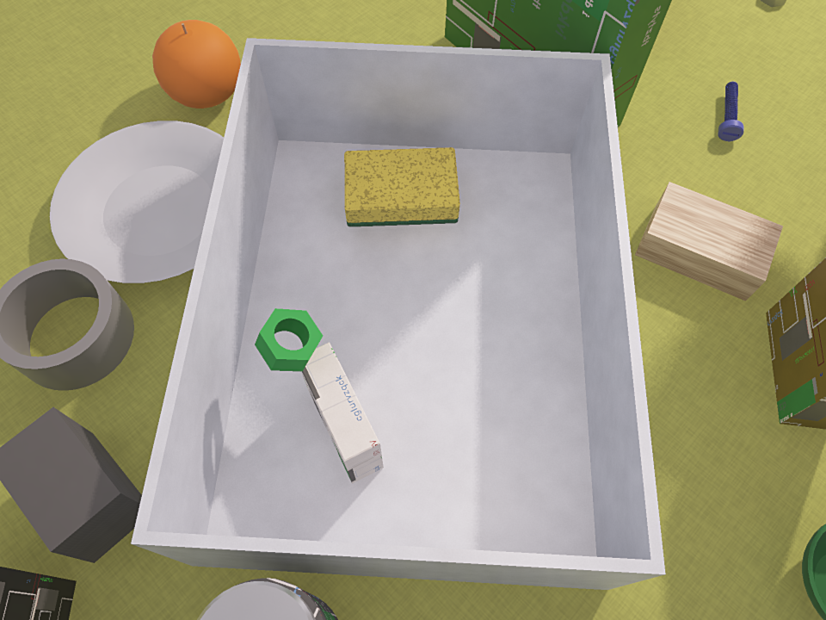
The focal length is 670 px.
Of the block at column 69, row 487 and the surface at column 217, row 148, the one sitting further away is the surface at column 217, row 148.
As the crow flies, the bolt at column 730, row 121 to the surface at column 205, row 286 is 51.5 centimeters.
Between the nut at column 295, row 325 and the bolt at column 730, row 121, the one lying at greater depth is the bolt.
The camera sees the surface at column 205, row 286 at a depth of 46.1 centimeters.
